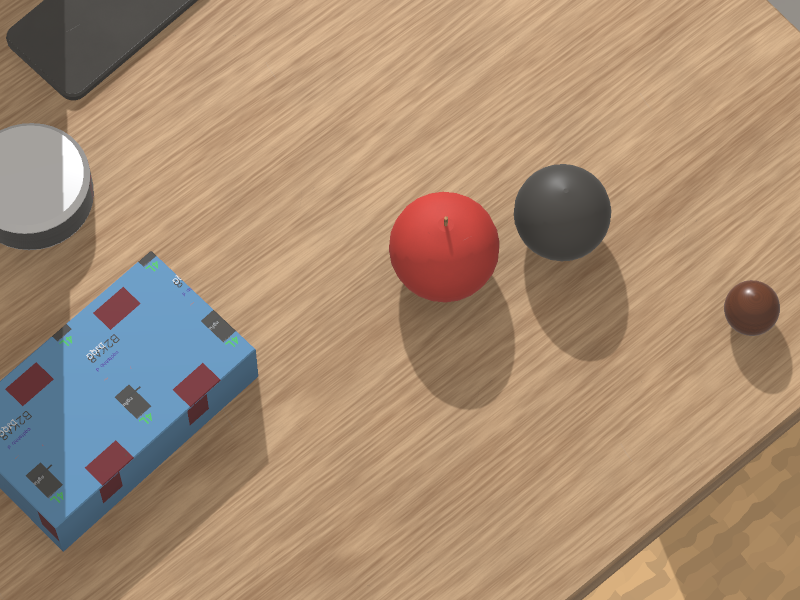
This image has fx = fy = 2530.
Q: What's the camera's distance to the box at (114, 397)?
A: Seen from the camera, the box at (114, 397) lies at a depth of 5.4 ft.
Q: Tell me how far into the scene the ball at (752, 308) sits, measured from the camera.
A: The ball at (752, 308) is at a depth of 5.6 ft.
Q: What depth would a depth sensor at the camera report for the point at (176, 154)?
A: Relative to the camera, the point at (176, 154) sits at a depth of 5.9 ft.
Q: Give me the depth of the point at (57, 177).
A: The z-distance from the camera to the point at (57, 177) is 5.7 ft.
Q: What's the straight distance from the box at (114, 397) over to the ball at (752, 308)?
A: In the real scene, the box at (114, 397) and the ball at (752, 308) are separated by 1.4 ft, point to point.
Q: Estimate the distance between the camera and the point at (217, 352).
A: The distance from the camera to the point at (217, 352) is 5.5 ft.
